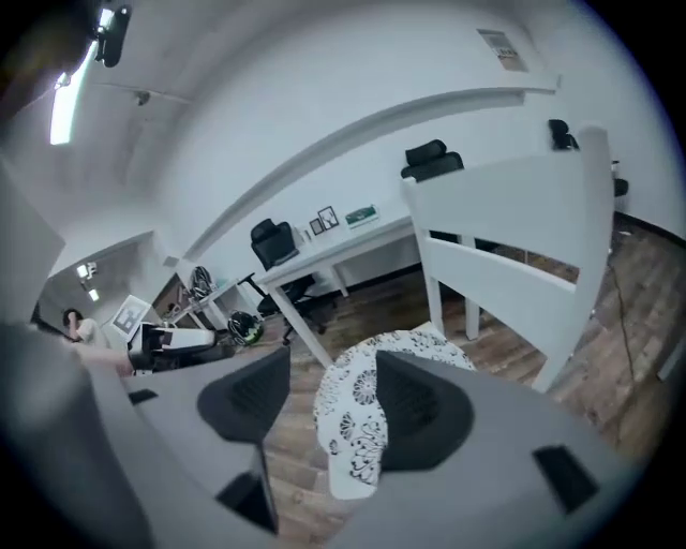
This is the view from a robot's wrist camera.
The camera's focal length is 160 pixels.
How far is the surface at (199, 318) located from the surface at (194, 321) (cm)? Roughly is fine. roughly 14 centimeters
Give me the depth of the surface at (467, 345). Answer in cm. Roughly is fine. roughly 68 centimeters
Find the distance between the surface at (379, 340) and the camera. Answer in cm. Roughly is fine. roughly 48 centimeters
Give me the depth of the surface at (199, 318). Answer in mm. roughly 2426 millimeters
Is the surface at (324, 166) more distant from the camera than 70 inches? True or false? false
